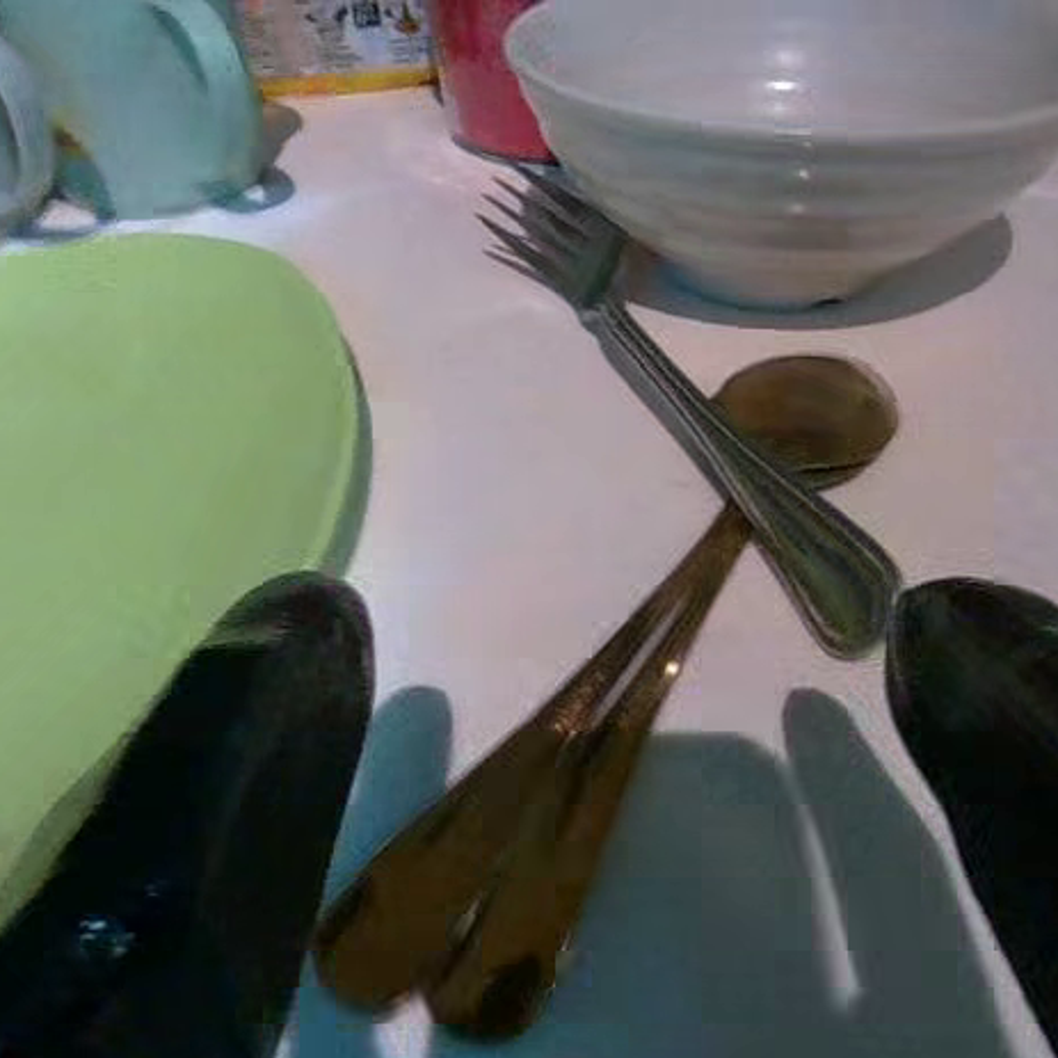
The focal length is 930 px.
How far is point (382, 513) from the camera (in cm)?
19.7
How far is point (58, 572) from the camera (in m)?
0.184
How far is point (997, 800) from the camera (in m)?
0.081
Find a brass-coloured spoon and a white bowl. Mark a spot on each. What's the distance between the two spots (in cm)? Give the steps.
Brass-coloured spoon: pixel (821, 412), depth ≈ 21.5 cm
White bowl: pixel (787, 108), depth ≈ 28.2 cm
Offset in the image plane ≈ 10.3 cm
Depth offset = 28.2 − 21.5 = 6.7 cm
Straight-line distance = √(offset in the image plane² + depth offset²) = √(10.3² + 6.7²) = 12.3 cm
